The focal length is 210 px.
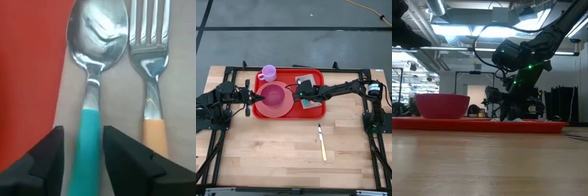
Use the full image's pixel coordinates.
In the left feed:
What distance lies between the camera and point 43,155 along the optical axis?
0.07m

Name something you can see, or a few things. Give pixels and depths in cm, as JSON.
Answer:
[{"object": "teal spoon", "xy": [92, 63], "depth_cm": 12.9}, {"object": "fork", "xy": [151, 57], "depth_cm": 12.7}]

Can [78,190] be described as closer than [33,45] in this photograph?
Yes

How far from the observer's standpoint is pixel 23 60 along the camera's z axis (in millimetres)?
144

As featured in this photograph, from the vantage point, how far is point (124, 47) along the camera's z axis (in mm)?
132

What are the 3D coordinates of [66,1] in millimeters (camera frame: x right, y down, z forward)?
(-25, -76, 161)

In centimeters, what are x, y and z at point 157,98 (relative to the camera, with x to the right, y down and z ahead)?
(3.1, 0.0, 11.5)

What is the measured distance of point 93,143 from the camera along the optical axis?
109mm

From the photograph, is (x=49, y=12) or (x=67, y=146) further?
(x=49, y=12)

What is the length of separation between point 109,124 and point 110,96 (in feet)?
0.06

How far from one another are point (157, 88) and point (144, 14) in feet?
0.17

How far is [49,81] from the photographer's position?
13.8cm

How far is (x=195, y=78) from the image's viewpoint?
122mm

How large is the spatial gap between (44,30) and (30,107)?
2.40 inches

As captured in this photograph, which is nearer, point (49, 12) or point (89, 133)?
point (89, 133)

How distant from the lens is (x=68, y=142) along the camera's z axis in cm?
11.4

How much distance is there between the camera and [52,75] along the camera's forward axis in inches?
5.50

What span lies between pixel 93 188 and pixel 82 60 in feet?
0.24
